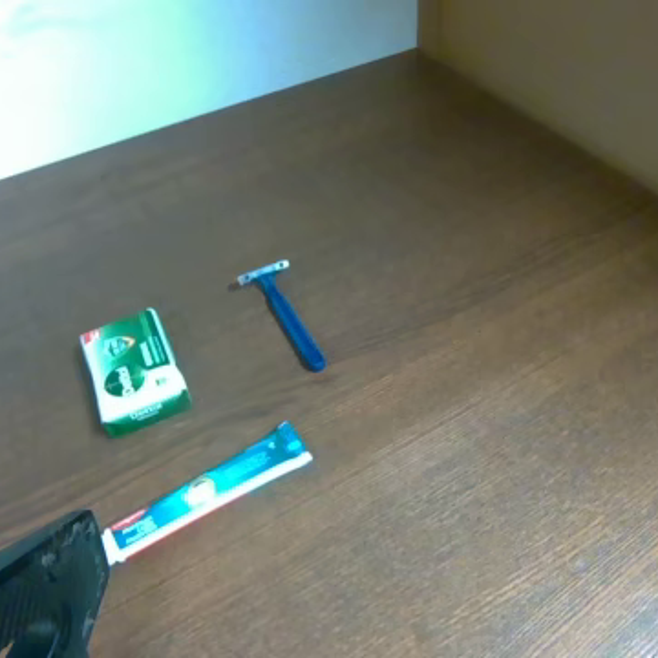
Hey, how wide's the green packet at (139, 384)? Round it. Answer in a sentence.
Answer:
The green packet at (139, 384) is roughly 6 centimeters across.
